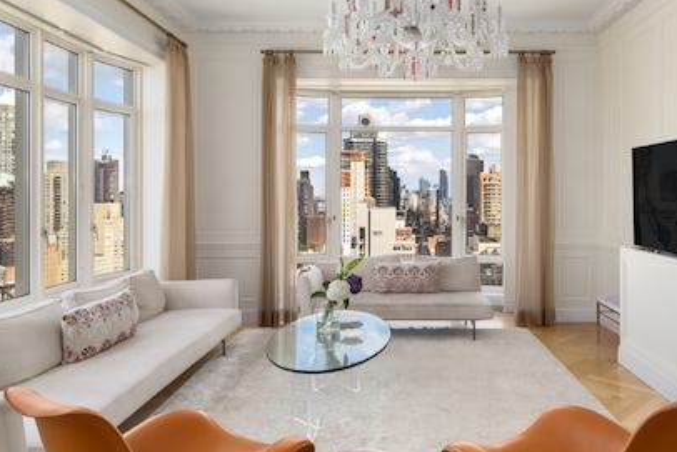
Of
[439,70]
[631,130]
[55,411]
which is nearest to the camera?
[55,411]

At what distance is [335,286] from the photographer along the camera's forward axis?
3.17 meters

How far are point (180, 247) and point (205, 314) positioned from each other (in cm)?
121

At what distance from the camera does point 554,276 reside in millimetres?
5176

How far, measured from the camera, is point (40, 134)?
396 cm

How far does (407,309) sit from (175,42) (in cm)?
336

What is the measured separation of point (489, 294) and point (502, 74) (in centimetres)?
248

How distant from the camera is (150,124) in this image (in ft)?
17.1

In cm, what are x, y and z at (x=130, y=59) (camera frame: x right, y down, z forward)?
(-190, -156, 489)

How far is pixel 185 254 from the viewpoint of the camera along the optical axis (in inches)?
207

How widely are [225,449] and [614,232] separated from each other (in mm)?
4269

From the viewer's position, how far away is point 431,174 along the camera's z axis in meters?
5.88

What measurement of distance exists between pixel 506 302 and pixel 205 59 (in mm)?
4220

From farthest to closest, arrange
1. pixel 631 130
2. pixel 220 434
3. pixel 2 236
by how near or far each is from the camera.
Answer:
pixel 631 130 → pixel 2 236 → pixel 220 434

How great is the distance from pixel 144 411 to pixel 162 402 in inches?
4.8

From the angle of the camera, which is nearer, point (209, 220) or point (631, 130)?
point (631, 130)

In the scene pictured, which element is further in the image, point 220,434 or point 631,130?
point 631,130

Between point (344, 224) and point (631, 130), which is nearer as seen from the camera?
point (631, 130)

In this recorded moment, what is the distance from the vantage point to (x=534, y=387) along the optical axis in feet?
11.2

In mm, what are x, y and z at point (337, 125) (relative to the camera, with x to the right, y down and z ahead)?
(10, -1167, 5865)

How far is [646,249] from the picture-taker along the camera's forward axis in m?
3.69

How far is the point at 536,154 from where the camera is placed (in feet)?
16.6

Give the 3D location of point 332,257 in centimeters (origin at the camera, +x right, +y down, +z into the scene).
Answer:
(-4, 36, 586)
